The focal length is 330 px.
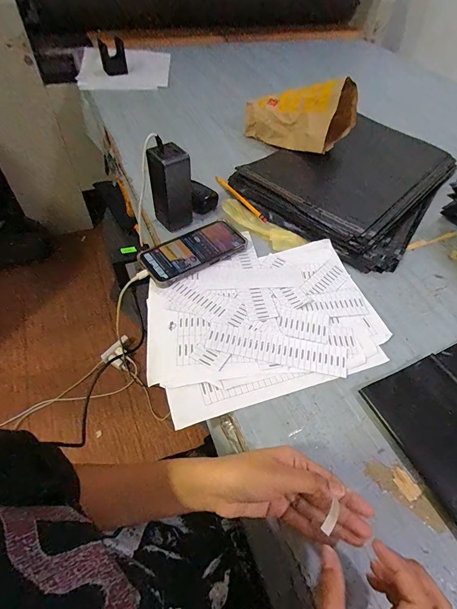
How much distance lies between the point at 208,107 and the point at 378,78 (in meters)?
0.96

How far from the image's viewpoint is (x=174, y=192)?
1.763ft

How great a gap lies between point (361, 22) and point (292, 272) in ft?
4.95

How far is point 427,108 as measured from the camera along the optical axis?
1.69 meters

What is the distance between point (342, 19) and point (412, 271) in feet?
4.74

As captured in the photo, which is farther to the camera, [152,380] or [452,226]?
[452,226]

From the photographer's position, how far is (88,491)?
12.62 inches

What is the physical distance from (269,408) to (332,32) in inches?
67.58

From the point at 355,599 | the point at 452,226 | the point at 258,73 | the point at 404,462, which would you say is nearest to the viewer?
the point at 355,599

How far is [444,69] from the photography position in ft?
5.16

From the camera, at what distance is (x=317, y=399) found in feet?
1.32

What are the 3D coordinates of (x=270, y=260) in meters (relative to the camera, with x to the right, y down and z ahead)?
(0.071, -0.074, 0.547)

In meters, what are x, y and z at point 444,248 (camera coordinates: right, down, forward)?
(0.399, -0.103, 0.591)

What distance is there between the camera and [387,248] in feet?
1.82

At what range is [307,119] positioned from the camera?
2.261 feet

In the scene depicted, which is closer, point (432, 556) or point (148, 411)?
point (432, 556)

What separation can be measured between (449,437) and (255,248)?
37.7 centimetres

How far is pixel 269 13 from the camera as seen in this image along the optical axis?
1.30 metres

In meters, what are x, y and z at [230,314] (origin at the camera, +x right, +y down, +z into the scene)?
(0.003, 0.015, 0.471)

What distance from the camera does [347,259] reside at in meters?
0.55

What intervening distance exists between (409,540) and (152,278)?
17.56 inches

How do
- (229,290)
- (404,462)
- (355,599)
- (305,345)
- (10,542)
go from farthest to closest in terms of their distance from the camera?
(229,290) → (305,345) → (404,462) → (355,599) → (10,542)
